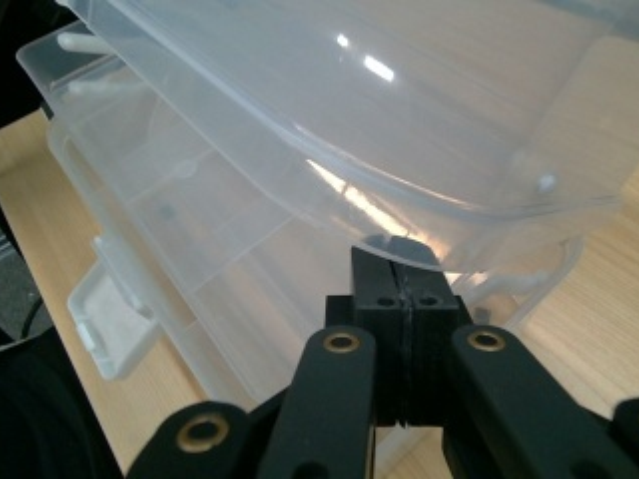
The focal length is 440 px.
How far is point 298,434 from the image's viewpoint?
51 mm

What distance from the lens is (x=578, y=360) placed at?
0.259 metres

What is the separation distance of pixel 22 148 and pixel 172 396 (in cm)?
34.6

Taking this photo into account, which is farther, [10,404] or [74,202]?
[74,202]

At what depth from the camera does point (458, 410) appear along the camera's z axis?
2.75 inches

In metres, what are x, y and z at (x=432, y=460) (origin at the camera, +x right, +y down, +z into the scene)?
(0.065, 0.127, 0.244)

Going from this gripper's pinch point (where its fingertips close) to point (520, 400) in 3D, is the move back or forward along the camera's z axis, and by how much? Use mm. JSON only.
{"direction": "back", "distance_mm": 57}

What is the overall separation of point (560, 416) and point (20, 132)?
1.921 ft

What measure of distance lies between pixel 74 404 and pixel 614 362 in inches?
15.20

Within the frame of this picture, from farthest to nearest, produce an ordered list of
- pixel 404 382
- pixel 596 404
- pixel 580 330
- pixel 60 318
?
pixel 60 318
pixel 580 330
pixel 596 404
pixel 404 382

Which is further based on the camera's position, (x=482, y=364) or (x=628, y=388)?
(x=628, y=388)

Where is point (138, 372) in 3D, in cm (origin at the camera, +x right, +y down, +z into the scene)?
(-12.4, 9.2, 31.0)

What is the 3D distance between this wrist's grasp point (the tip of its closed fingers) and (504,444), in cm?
6.4

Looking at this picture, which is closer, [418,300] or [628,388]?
[418,300]

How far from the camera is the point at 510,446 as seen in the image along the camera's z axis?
0.049 metres

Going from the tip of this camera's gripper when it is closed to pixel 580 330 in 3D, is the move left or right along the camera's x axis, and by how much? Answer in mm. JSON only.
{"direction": "right", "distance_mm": 152}

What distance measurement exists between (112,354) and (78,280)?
0.149m

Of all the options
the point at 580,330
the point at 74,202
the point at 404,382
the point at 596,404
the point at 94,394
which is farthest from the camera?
the point at 74,202

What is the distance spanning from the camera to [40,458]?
0.976 feet

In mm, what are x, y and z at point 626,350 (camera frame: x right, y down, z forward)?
(193, 70, 257)

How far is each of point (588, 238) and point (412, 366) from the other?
0.291 metres

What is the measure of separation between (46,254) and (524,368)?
1.375 ft

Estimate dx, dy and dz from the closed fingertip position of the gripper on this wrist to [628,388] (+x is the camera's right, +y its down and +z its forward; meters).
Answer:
(0.168, 0.083, 0.134)

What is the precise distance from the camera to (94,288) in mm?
271

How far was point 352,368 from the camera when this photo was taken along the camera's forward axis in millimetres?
64

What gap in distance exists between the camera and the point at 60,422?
12.97 inches

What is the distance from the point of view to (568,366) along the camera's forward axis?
25.9 centimetres
